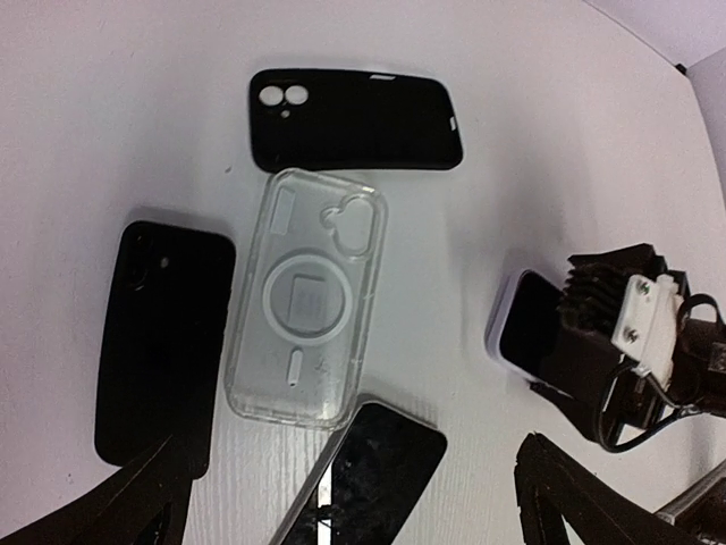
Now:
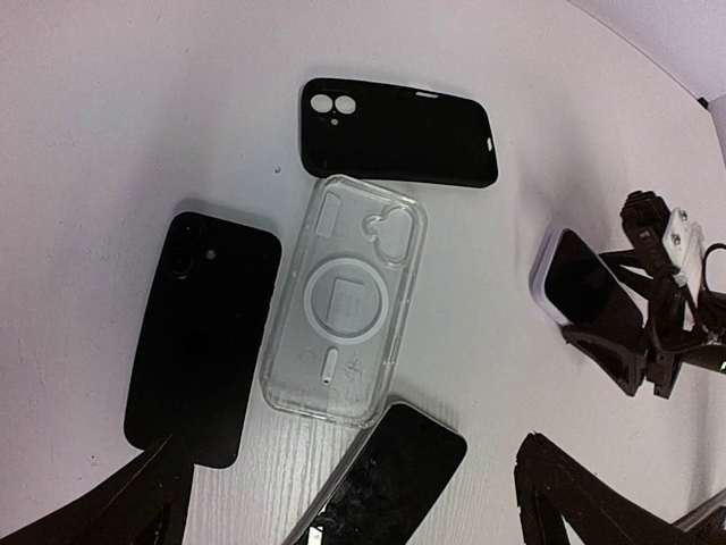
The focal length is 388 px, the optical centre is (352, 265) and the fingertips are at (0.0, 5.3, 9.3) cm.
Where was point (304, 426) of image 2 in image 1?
[274, 432]
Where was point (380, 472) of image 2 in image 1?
[357, 474]
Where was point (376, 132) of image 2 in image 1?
[329, 120]
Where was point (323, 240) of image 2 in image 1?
[279, 238]
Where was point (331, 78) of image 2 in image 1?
[281, 69]
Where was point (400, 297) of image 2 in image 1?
[364, 291]
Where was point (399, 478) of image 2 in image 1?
[378, 479]
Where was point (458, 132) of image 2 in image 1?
[418, 113]
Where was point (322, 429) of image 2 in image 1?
[293, 434]
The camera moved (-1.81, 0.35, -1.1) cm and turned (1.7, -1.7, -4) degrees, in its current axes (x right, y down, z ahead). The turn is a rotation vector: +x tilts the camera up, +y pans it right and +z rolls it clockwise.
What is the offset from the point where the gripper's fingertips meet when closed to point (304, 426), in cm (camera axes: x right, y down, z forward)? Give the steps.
Match in image 1: (274, 432)
Lens distortion: too large to triangulate
Depth by eye: about 22.6 cm
Right of the camera: about -3.0 cm
Down from the camera: about 10.0 cm
From the fingertips = (right, down, depth) - fingertips = (-3.0, 10.0, 22.6) - (0.0, 5.3, 9.3) = (-3.0, 4.7, 13.3) cm
Between the fingers? no
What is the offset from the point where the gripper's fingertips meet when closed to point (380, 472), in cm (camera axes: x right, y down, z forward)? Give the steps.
Match in image 1: (357, 474)
Lens distortion: too large to triangulate
Depth by eye: about 22.6 cm
Right of the camera: about 1.8 cm
Down from the camera: about 13.4 cm
From the fingertips = (right, down, depth) - fingertips = (1.8, 13.4, 22.6) - (0.0, 5.3, 9.3) = (1.8, 8.1, 13.3) cm
Between the fingers? no
